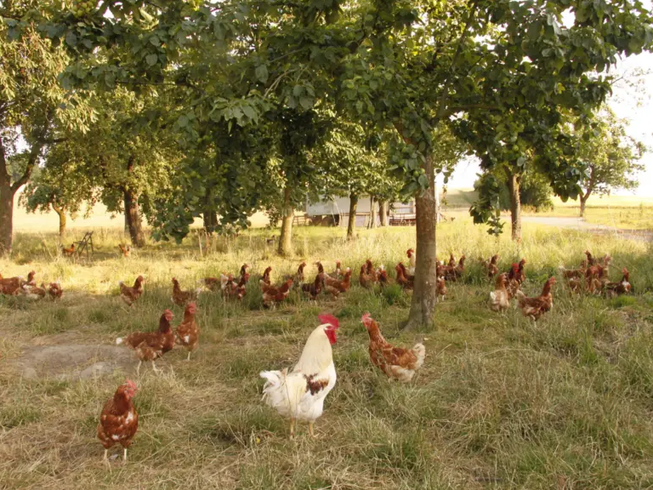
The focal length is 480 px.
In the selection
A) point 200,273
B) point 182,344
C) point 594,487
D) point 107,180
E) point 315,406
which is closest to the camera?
point 594,487

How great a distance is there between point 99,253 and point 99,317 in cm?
1076

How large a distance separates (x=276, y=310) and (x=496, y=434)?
16.9 feet

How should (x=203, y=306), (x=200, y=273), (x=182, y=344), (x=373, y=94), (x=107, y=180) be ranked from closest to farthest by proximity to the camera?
(x=373, y=94) → (x=182, y=344) → (x=203, y=306) → (x=200, y=273) → (x=107, y=180)

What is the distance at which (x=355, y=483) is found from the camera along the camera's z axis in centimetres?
310

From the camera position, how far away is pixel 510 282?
7730mm

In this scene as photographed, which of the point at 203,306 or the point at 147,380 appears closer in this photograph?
the point at 147,380

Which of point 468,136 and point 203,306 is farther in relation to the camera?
point 203,306

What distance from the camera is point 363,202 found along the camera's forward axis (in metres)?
37.9

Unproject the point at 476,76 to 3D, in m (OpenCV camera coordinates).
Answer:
(1.71, -1.92, 5.43)

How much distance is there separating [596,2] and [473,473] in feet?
11.3

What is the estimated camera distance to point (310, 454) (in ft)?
11.0

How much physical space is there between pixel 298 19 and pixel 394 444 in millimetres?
4515

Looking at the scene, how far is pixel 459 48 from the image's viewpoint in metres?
5.55

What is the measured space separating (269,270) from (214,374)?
13.4ft

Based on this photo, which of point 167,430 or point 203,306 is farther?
point 203,306

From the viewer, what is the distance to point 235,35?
4029 millimetres

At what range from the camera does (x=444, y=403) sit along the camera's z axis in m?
4.13

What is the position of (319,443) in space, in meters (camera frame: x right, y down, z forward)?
(-0.06, 1.52, 3.65)

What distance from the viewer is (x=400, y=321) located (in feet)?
22.7

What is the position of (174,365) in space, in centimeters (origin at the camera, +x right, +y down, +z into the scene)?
(-178, 141, 559)

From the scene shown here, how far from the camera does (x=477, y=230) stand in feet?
57.8

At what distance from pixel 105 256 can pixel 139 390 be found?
42.7 feet
